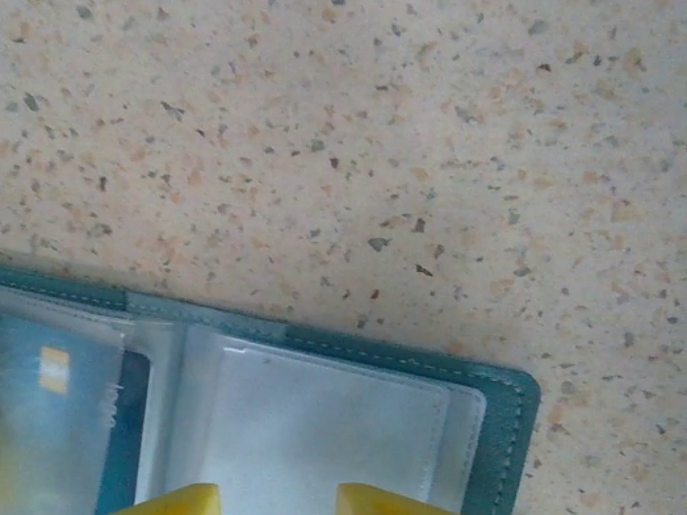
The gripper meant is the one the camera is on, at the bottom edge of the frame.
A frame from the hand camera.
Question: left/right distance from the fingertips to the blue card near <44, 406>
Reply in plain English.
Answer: Compared with the fingertips, the blue card near <44, 406> sits off to the side by 59 millimetres left.

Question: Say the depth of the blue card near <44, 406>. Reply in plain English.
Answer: The distance between the lens and the blue card near <44, 406> is 130 millimetres.

